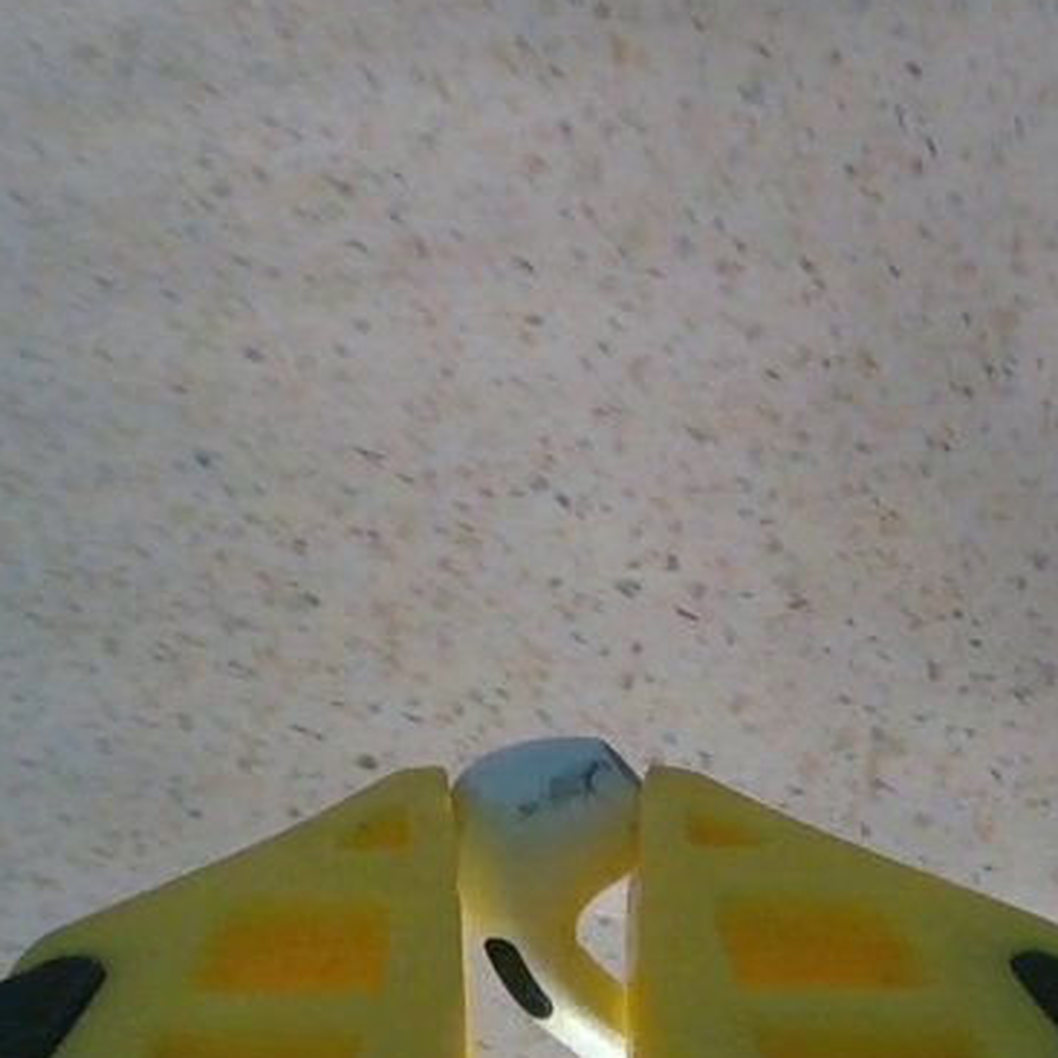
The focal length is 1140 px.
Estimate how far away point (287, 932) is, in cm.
7.1
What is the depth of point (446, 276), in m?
0.225
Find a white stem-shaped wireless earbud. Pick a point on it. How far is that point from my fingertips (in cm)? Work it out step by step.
Where the fingertips would meet: at (550, 836), depth ~ 9.3 cm
White stem-shaped wireless earbud: at (536, 862), depth ~ 8.3 cm
Ahead = object depth - fingertip depth = 8.3 - 9.3 = -1.0 cm
Right of the fingertips ~ -0.1 cm
Down from the fingertips ~ -0.2 cm
Straight-line distance = sqrt(ahead**2 + right**2 + down**2) = sqrt((-1.0)**2 + (-0.1)**2 + (-0.2)**2) = 1.0 cm
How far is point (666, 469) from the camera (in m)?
0.214
